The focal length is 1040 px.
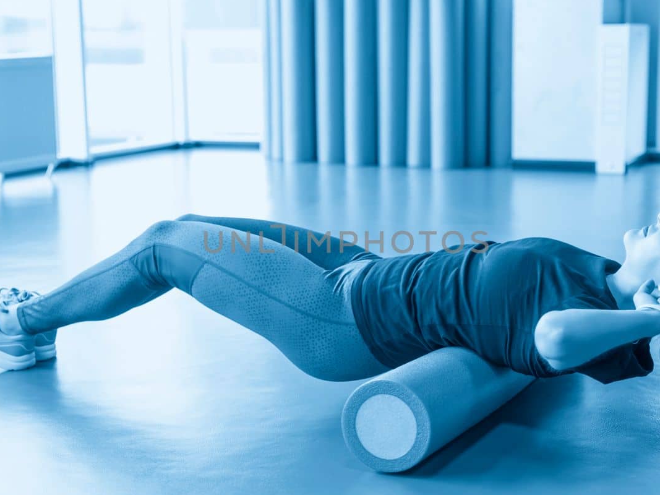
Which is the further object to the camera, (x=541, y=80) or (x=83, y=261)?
(x=541, y=80)

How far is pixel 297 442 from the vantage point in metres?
2.19

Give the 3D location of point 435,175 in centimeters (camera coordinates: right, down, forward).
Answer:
(67, -46, 662)

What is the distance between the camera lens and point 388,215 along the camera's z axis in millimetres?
4980

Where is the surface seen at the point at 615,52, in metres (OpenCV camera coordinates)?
(1.80, -1.23, 6.50)

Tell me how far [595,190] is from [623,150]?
89 cm

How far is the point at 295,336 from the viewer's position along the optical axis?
2.15 metres

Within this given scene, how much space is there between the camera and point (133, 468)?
2.07 m

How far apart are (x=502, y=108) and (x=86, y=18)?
9.91 feet

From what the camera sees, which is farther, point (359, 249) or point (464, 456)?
point (359, 249)

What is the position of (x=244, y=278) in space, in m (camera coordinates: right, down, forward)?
(-0.18, 0.06, 2.18)

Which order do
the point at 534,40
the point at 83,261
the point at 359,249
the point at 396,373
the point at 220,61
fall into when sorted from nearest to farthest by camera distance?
the point at 396,373 → the point at 359,249 → the point at 83,261 → the point at 534,40 → the point at 220,61

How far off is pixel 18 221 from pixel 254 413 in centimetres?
301

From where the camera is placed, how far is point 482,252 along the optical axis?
2.11 metres

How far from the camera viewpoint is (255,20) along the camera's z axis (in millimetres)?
8189

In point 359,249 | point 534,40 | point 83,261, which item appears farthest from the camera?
point 534,40

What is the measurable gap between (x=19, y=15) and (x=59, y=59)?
38cm

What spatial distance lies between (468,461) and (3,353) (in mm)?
1248

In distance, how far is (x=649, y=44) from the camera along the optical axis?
728cm

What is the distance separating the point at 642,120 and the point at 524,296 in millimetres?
5692

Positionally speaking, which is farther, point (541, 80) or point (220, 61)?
point (220, 61)

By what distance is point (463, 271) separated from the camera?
2.07 metres

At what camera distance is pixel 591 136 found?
6796 millimetres
